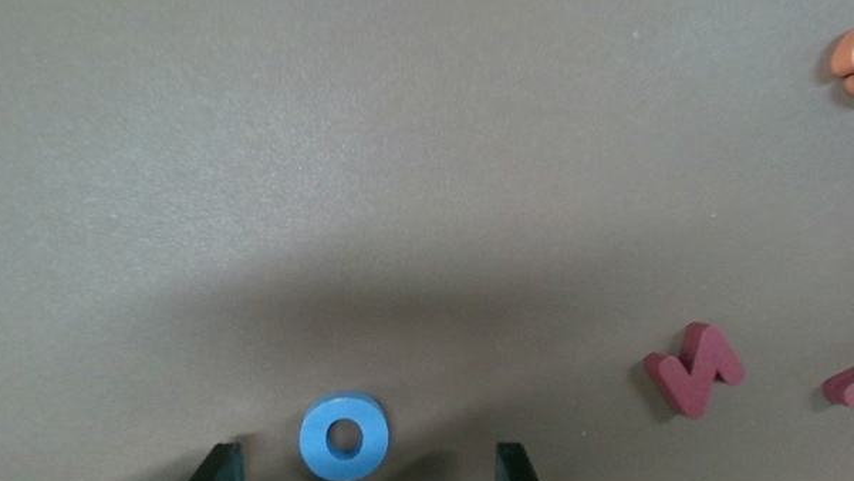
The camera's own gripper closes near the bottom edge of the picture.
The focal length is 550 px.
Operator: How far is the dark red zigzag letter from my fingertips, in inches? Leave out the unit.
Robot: 4.1
